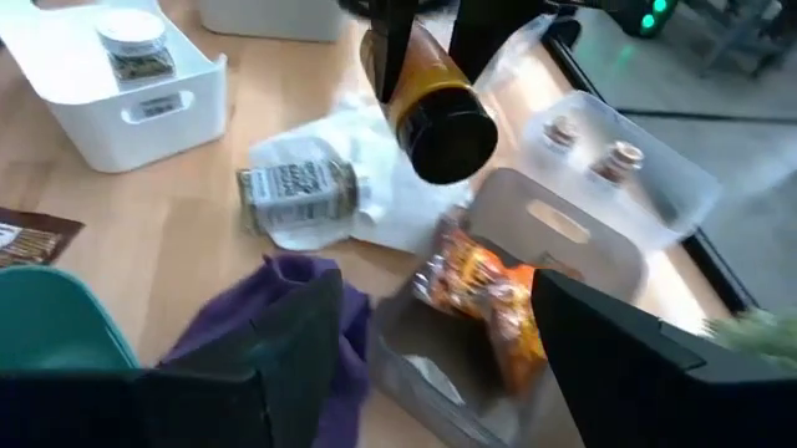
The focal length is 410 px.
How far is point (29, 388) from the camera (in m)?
0.035
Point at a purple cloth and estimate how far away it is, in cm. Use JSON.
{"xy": [258, 285], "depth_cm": 25.7}
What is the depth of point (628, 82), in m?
2.741
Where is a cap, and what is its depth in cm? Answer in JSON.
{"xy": [446, 131], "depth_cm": 19.5}
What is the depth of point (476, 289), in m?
0.304
